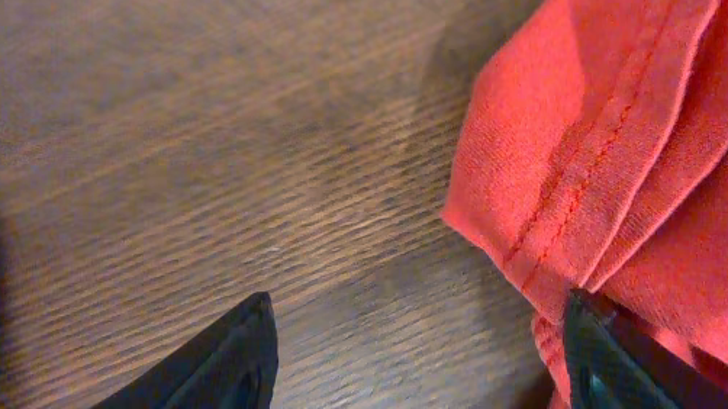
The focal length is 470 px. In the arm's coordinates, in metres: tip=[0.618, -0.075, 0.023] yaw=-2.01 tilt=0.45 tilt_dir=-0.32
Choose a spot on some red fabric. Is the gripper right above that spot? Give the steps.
Red fabric: pixel (669, 176)
Where the gripper would land: (425, 280)
Offset right in the picture ≈ 0.053 m
Offset up in the picture ≈ 0.029 m
Picture right, in the arm's axes = (cos(yaw), sin(yaw)) = (cos(-2.01), sin(-2.01)) = (-0.425, -0.905)
Picture up, in the arm's axes = (-sin(yaw), cos(yaw)) = (0.905, -0.425)
Move = offset right · picture right + offset up · picture up = 0.053 · (-0.425, -0.905) + 0.029 · (0.905, -0.425) = (0.004, -0.060) m
New position = tip + move = (0.618, -0.075) + (0.004, -0.060) = (0.622, -0.135) m
Distance to move = √(0.004² + (-0.060)²) = 0.060 m
Lined up (within 0.02 m)? 0.060 ≥ 0.02, so no
